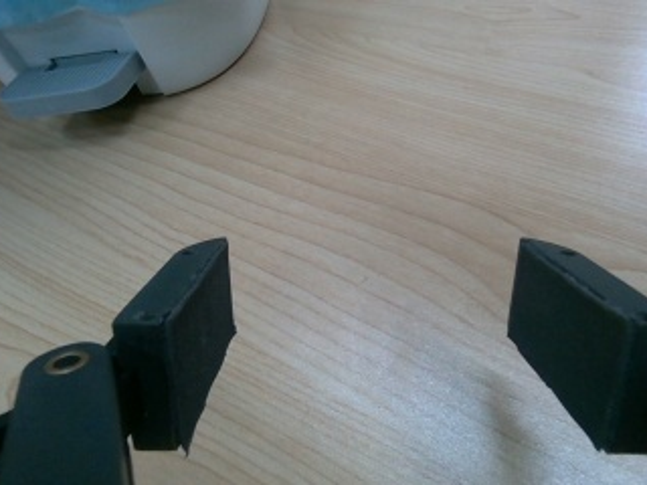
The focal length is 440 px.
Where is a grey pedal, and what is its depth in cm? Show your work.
Location: (81, 83)
Opposite edges: (0, 94), (139, 75)
Span in pixels = sqrt((139 - 0)**2 + (94 - 75)**2) = 140 px
True span ~ 6.9 cm
Distance = focal length * true span / span in pixels = 440 * 6.9 / 140 = 21.7 cm
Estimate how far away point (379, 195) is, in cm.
17.6
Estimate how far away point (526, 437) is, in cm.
11.5
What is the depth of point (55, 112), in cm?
21.6
